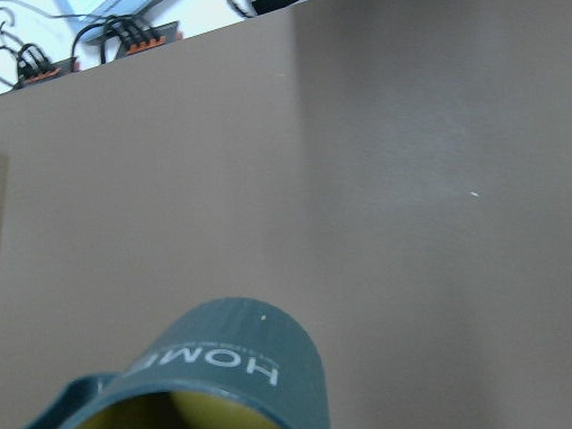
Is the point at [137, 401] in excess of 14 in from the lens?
No.

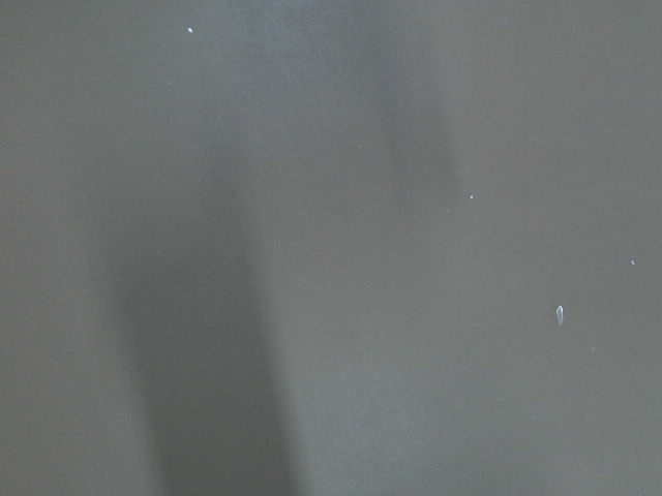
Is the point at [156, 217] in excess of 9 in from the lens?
Yes.

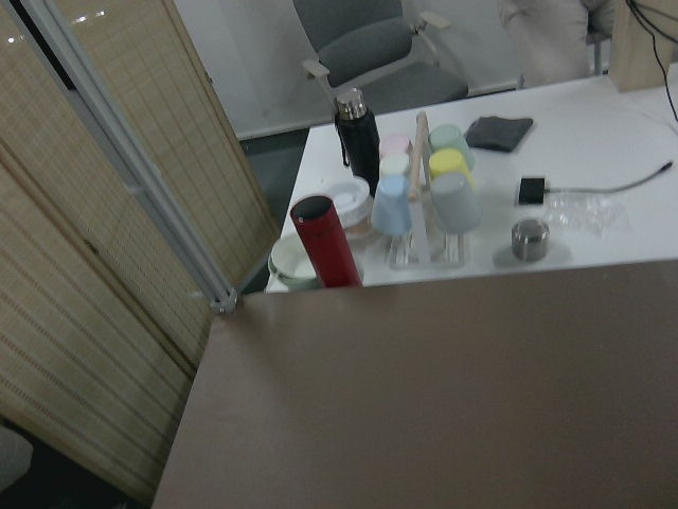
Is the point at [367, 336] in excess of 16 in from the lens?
Yes.

